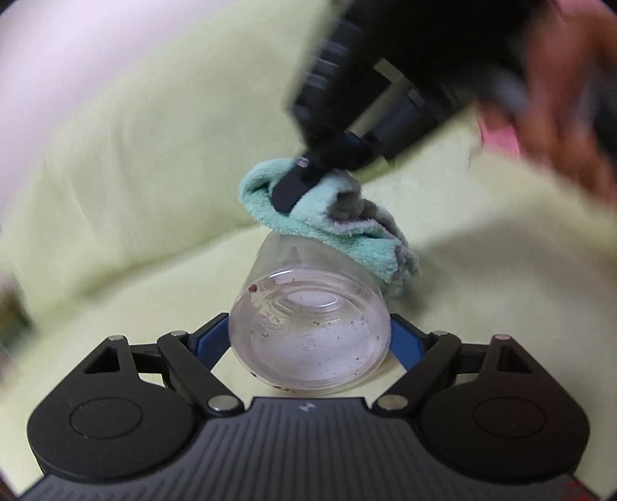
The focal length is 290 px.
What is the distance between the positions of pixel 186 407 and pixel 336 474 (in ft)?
0.13

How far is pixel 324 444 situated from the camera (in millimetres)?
50

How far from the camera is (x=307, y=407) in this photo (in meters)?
0.06

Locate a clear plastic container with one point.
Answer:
(308, 327)

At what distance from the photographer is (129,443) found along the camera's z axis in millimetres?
41

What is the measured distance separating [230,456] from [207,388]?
1.03 inches

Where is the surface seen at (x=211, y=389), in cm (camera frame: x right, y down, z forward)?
(-2.7, 3.6, 6.7)

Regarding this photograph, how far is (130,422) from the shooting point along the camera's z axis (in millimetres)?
47

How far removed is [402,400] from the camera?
0.205 ft

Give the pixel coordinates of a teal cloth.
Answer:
[339,231]

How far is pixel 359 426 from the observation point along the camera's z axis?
0.179 ft

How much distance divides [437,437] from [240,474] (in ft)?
0.13

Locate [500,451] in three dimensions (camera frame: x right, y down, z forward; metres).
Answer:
(0.039, 0.040, 0.038)

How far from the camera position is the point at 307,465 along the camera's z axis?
4.4 centimetres

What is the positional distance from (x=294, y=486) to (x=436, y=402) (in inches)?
1.56

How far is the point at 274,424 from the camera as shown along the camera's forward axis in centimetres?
5.5
